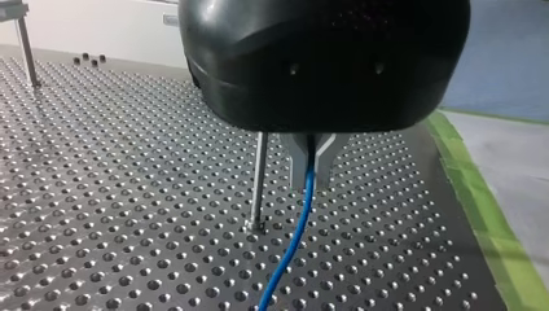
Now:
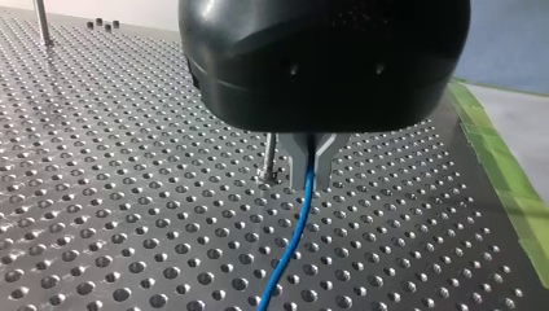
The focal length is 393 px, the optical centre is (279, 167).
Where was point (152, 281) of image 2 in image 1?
out of view
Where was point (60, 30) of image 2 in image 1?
[46, 68]
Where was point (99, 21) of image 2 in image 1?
[85, 56]
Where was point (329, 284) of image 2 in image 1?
out of view
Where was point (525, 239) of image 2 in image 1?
[501, 283]
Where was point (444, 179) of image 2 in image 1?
[425, 221]
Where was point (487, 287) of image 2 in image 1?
out of view
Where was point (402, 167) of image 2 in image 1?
[384, 210]
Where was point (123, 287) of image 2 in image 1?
out of view
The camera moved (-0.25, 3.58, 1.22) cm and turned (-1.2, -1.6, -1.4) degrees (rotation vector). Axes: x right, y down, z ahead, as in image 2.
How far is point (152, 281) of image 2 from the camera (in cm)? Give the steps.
In image 1: out of view, so can't triangulate
Depth ≈ 22.1 cm
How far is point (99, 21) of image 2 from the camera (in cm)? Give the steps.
In image 1: (85, 56)
Lens distortion: small
With the camera's turn undone = (85, 56) rotated by (1.2, 1.6, 1.4) degrees = (100, 44)
Disparity in y = 44 - 21 = 23 px
Pixels from centre = 44 - 167 = -123 px
Depth = (focal length * move down - pixels from centre * move ahead) / disparity = (393 * 3.58 - (-123) * 1.22) / 23 = (1406.94 - (-150.06)) / 23 = 1557 / 23 = 67.7 cm
